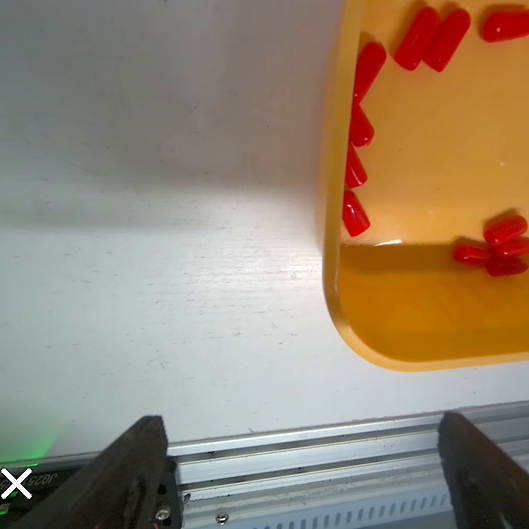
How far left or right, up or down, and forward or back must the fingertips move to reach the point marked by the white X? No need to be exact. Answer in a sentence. To touch the point marked by the white X, the robot must shift its gripper 188 mm to the left, 120 mm down and 48 mm forward.
